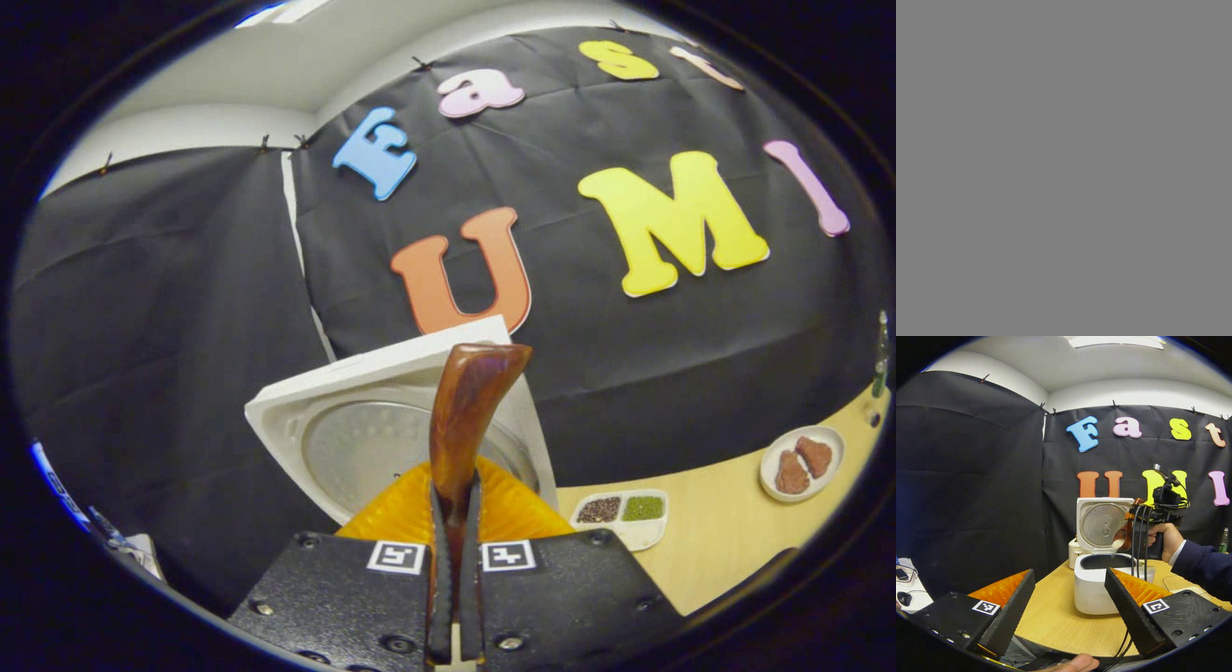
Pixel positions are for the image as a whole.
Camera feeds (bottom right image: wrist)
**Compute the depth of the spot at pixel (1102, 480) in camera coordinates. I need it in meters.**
1.015 meters

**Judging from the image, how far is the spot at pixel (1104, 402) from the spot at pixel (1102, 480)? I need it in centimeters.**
87.6 centimeters

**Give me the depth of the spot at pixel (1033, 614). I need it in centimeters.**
33.1 centimeters

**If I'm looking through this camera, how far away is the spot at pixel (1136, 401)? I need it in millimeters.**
898 millimeters

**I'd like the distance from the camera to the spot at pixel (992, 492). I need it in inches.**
30.9 inches

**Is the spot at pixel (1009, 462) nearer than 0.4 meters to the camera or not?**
No

